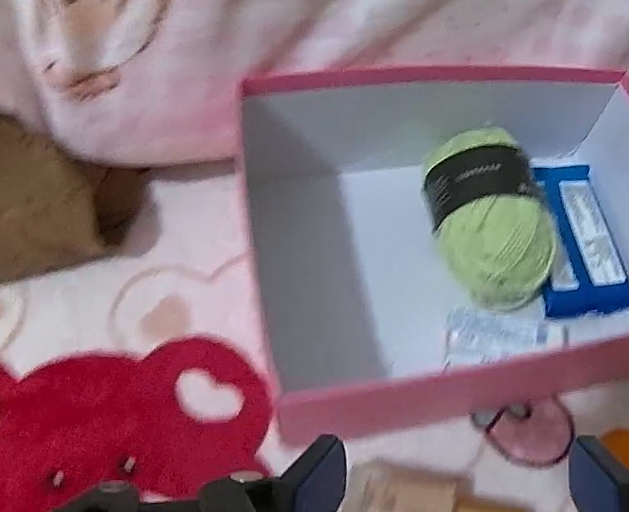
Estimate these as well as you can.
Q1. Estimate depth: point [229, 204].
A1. ~47.7 centimetres

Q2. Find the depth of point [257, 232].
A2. ~45.8 centimetres

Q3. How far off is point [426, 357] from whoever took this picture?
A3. ~41.3 centimetres

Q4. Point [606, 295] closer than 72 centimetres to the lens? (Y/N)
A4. Y

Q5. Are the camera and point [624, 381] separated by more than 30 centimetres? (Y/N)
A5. Y

